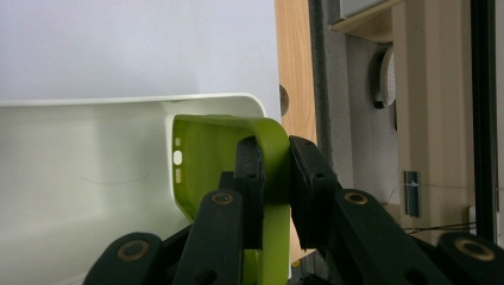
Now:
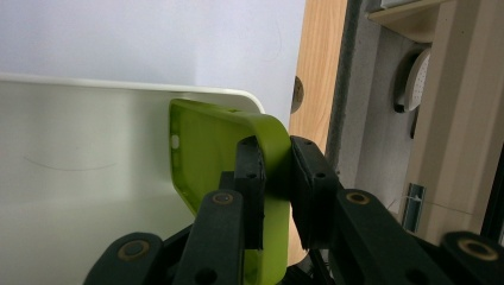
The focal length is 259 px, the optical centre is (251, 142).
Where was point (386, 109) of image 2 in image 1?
[367, 108]
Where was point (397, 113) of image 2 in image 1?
[378, 109]
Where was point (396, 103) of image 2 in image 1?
[375, 101]
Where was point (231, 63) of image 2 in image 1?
[226, 81]
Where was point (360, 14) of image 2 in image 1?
[324, 27]
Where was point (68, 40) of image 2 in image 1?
[103, 82]
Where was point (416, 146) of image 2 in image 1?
[401, 137]
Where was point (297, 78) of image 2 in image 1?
[281, 86]
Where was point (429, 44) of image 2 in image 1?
[391, 43]
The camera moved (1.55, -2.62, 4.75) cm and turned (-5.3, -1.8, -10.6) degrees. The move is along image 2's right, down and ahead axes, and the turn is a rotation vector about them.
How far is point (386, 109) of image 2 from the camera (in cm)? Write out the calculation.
Same point in image 1: (367, 108)
Lens distortion: small
Corrected for the turn = (367, 108) rotated by (5.3, 1.8, 10.6) degrees = (385, 106)
Disparity in y = 106 - 109 = -3 px, too small to triangulate
Depth by eye ≈ 164.3 cm
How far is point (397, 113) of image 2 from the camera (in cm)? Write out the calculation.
Same point in image 1: (378, 109)
Lens distortion: small
Corrected for the turn = (378, 109) rotated by (5.3, 1.8, 10.6) degrees = (396, 109)
Disparity in y = 109 - 113 = -4 px, too small to triangulate
Depth by eye ≈ 172.0 cm
